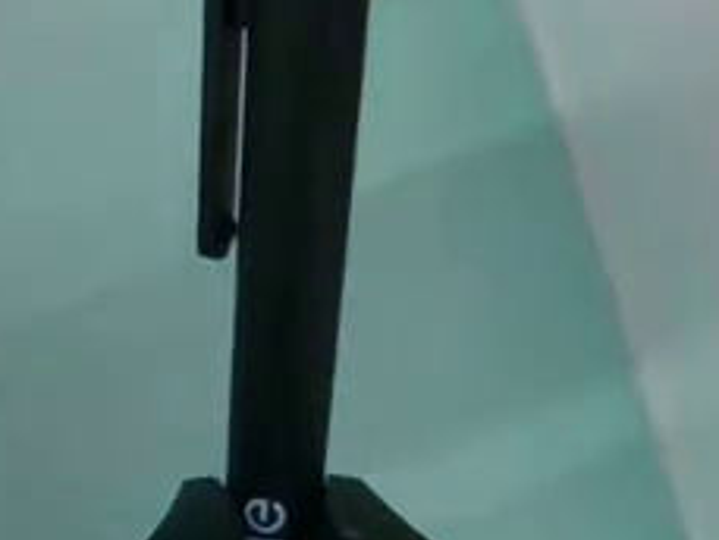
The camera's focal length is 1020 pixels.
depth of the black pen at pixel (x=290, y=243): 3.6 in
depth reading for the spot at pixel (x=271, y=394): 3.7 in
the spot at pixel (x=563, y=114) camera depth: 7.4 in
the spot at pixel (x=547, y=14) to the black pen at pixel (x=290, y=243) straight line: 4.3 in
the spot at pixel (x=642, y=208) depth from viewpoint: 7.6 in
the spot at pixel (x=513, y=350) camera depth: 7.3 in
the spot at pixel (x=409, y=26) observed depth: 6.9 in
range to the spot at pixel (x=547, y=14): 7.3 in
